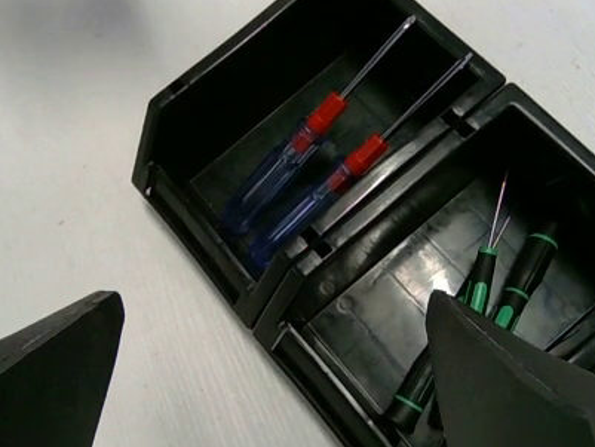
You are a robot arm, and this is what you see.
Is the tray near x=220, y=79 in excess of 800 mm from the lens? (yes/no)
No
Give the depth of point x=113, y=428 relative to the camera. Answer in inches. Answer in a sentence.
From where the picture was taken, point x=113, y=428 is about 13.4 in away.
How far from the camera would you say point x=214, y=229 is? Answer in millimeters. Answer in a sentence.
The z-distance from the camera to point x=214, y=229 is 326 mm.
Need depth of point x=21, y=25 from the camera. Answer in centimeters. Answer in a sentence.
Point x=21, y=25 has a depth from the camera of 44.5 cm.
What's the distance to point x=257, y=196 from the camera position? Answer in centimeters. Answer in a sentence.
The distance between the lens and point x=257, y=196 is 33.9 cm.
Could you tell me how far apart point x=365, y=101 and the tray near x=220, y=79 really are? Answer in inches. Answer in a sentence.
The direct distance between point x=365, y=101 and the tray near x=220, y=79 works out to 4.0 in.
